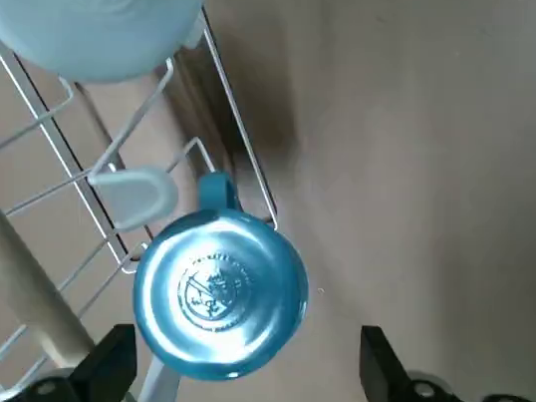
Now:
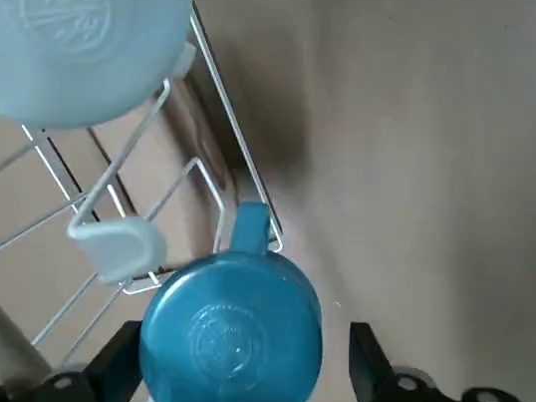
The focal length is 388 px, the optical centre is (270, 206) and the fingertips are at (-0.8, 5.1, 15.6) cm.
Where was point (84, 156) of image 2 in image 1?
[87, 133]
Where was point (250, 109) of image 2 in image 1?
[246, 94]
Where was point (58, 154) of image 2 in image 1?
[61, 134]
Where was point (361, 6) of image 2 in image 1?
[350, 3]
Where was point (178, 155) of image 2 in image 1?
[179, 136]
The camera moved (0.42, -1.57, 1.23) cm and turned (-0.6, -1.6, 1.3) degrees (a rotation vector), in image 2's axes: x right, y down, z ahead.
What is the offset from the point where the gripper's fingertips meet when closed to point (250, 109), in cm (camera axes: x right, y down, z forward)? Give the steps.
Match in image 1: (246, 94)
Lens distortion: small
With the camera's turn undone = (246, 94) rotated by (0.6, 1.6, -1.3) degrees = (254, 90)
Disparity in y = 90 - 109 = -19 px
Pixels from centre = 90 - 206 = -116 px
Depth = (focal length * move down - pixels from centre * move ahead) / disparity = (388 * (-1.57) - (-116) * 1.23) / (-19) = (-609.16 - (-142.68)) / (-19) = -466.48 / (-19) = 24.6 cm
Right of the camera = (x - centre x) * depth / focal length = (250 - 270) * 24.6 / 388 = -1.3 cm
Down from the camera = (y - centre y) * depth / focal length = (109 - 206) * 24.6 / 388 = -6.2 cm
From the fingertips = (right, down, depth) - fingertips = (-1.3, -6.2, 24.6) - (-0.8, 5.1, 15.6) = (-0.5, -11.3, 9.0) cm
Between the fingers? no
